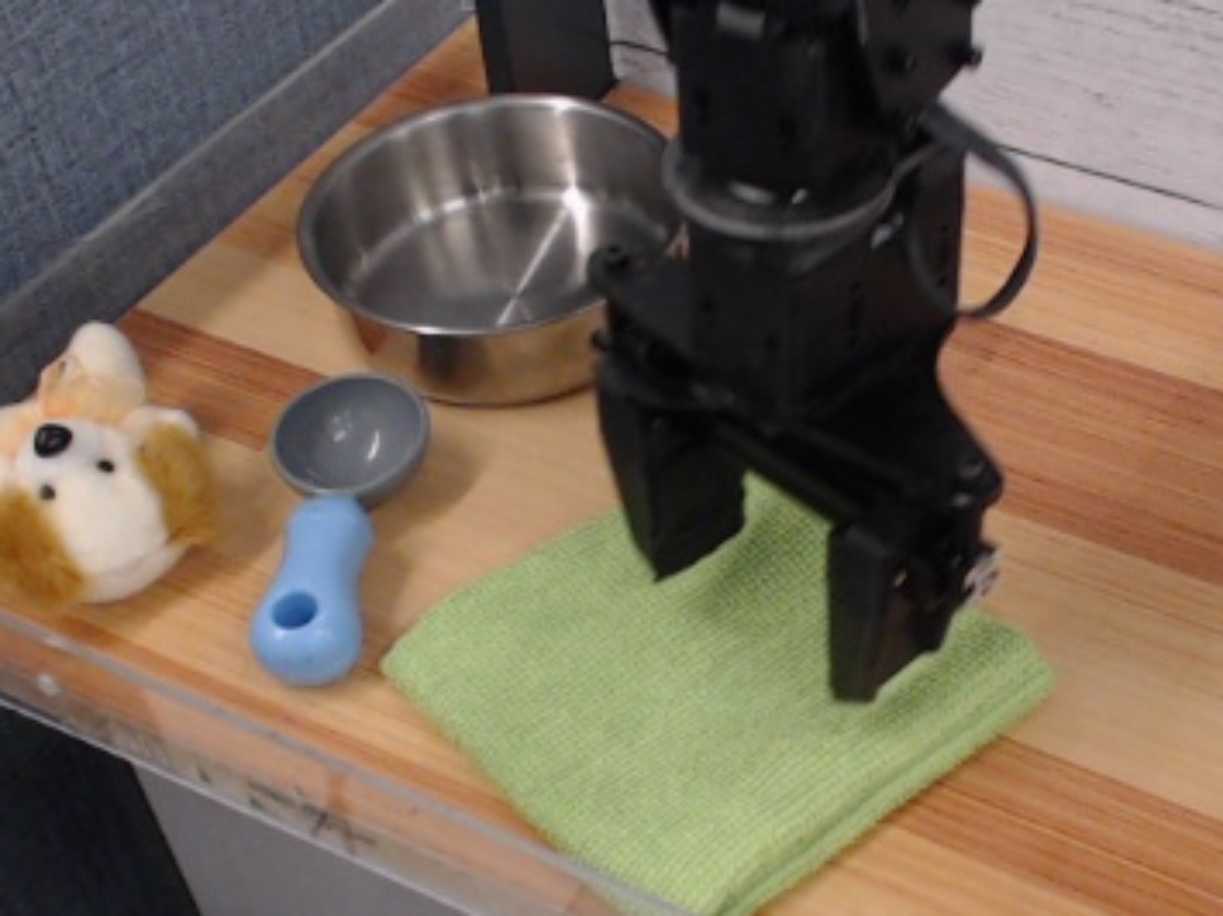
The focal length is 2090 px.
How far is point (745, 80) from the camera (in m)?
0.341
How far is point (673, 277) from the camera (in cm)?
41.2
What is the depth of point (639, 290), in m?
0.408
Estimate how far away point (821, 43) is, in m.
0.331
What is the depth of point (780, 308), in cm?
36.5
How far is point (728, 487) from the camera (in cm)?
44.6
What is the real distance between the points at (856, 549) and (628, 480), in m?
0.068
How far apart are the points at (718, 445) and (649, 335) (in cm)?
2.6
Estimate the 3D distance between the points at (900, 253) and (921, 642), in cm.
8.5
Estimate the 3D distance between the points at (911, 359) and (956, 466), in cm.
3.1
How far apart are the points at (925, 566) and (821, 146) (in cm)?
8.3
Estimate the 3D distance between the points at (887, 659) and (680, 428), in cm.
6.6
